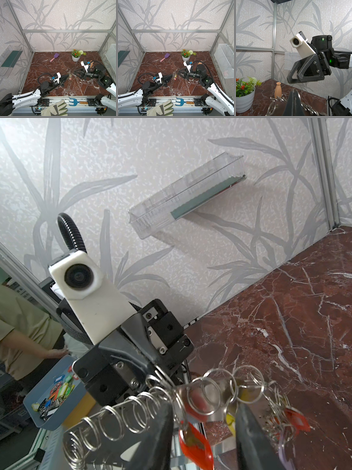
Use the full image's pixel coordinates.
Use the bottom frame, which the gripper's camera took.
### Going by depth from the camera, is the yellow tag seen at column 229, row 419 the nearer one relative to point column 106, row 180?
yes

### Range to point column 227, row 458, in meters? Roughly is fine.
0.37 m

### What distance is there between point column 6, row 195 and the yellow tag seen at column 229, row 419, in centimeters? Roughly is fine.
78 cm

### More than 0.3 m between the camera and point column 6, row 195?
yes

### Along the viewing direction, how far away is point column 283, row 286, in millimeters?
623 mm

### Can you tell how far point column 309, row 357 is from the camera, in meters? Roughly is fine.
0.41 m

